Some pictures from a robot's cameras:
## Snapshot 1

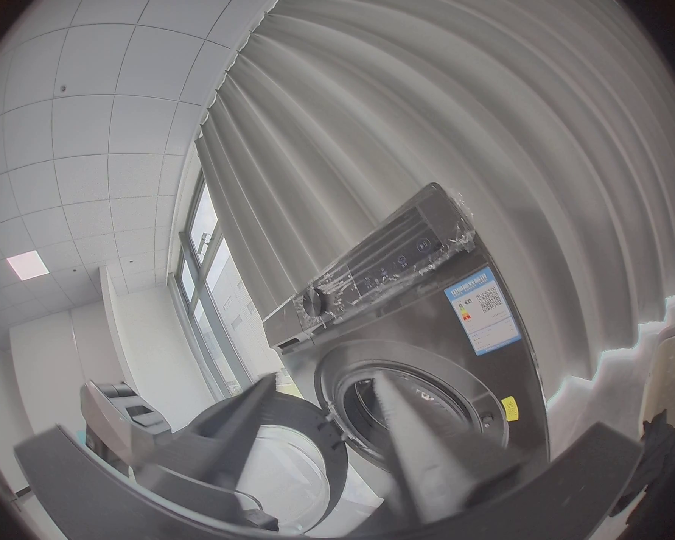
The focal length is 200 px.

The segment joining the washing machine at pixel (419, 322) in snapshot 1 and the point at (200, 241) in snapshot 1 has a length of 2.5 m.
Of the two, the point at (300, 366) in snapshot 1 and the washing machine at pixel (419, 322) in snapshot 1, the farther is the point at (300, 366) in snapshot 1.
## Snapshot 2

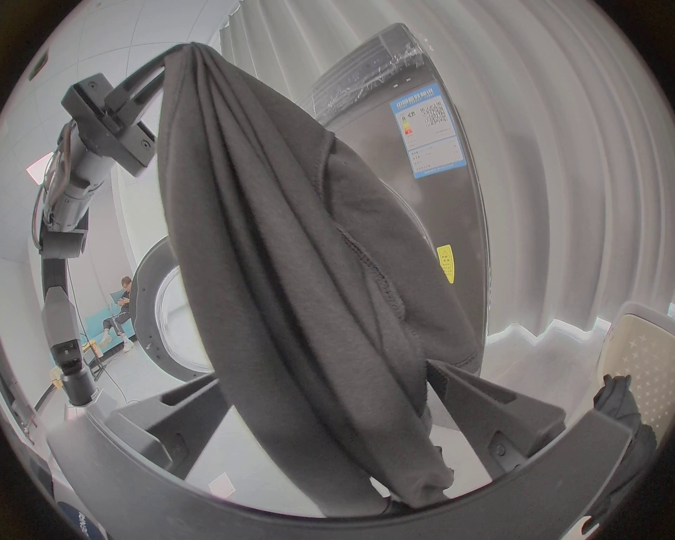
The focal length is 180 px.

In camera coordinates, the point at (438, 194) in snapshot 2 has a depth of 0.2 m.
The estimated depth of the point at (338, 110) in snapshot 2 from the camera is 0.2 m.
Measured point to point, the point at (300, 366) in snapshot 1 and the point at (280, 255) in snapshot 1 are 0.6 m apart.
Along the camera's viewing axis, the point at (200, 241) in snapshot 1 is 2.0 m out.
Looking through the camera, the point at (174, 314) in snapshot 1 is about 3.0 m away.
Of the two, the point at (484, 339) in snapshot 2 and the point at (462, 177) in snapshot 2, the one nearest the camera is the point at (462, 177) in snapshot 2.
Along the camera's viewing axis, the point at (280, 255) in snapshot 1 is 1.0 m out.
